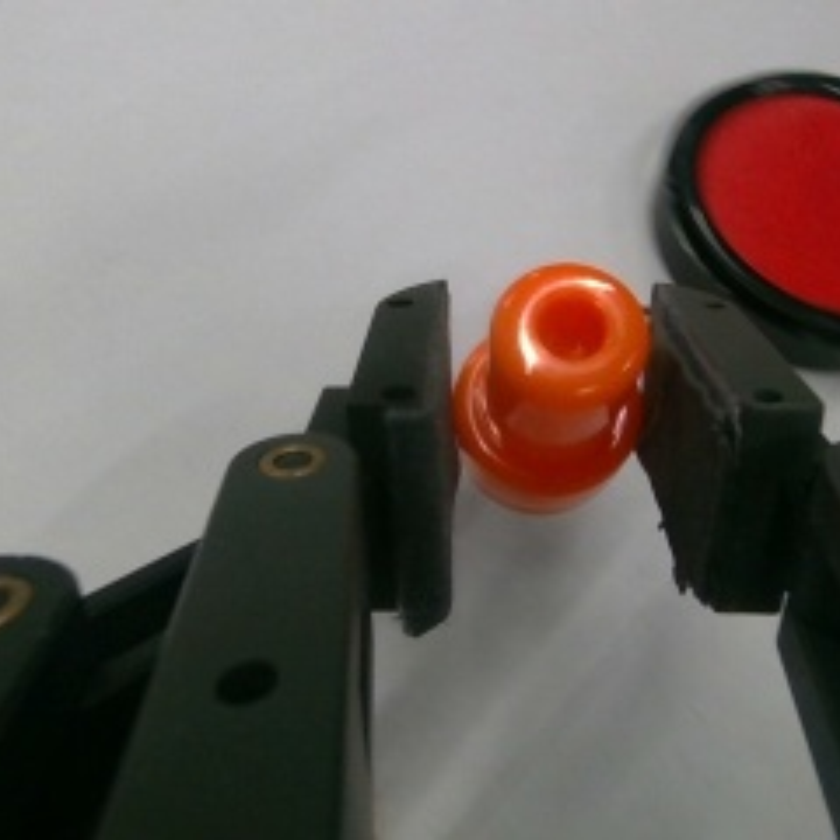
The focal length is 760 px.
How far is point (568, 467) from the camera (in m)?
0.099
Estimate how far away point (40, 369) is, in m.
0.133
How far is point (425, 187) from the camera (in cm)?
15.7
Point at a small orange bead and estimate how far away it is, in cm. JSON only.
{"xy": [551, 376], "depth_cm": 8.8}
